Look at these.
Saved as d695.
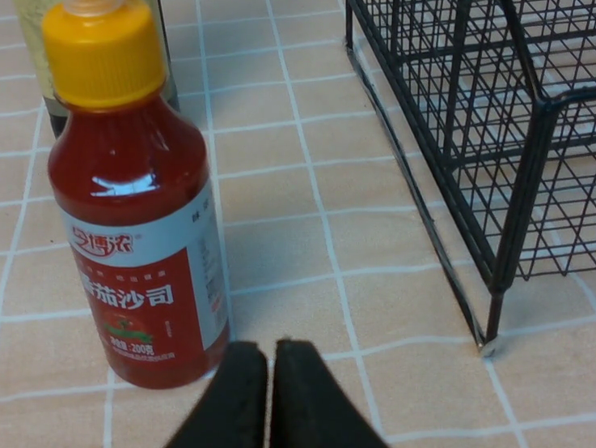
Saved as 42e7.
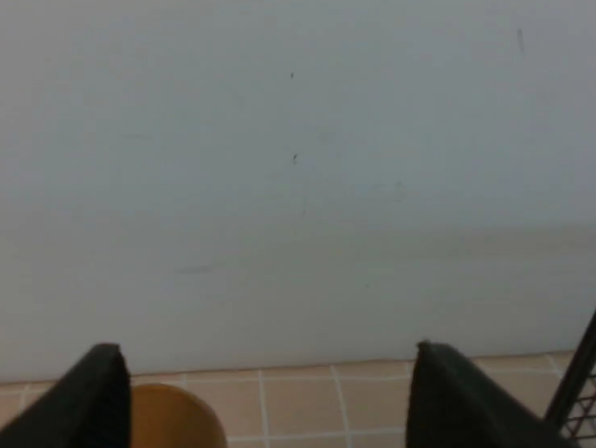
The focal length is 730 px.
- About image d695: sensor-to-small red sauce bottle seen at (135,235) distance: 21.1cm
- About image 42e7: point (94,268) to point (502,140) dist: 22.3cm
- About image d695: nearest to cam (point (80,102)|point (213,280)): point (80,102)
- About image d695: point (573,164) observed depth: 36.5cm
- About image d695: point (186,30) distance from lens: 46.9cm
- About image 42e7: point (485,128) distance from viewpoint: 36.9cm
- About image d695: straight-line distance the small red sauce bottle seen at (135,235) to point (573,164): 24.0cm
